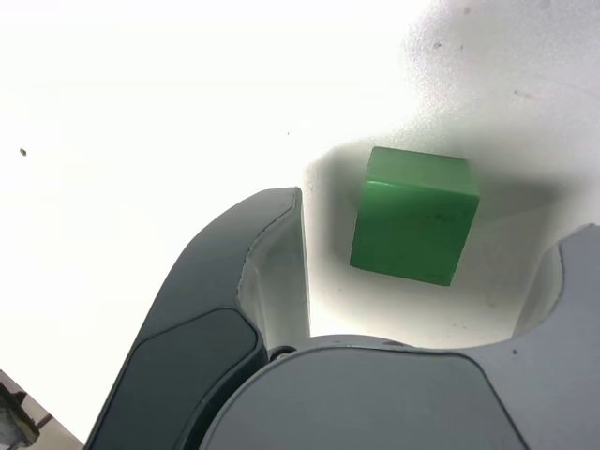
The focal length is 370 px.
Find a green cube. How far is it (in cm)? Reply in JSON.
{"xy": [419, 202], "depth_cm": 13.0}
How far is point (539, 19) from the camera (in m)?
0.126
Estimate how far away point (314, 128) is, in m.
0.166
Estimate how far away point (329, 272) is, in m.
0.203
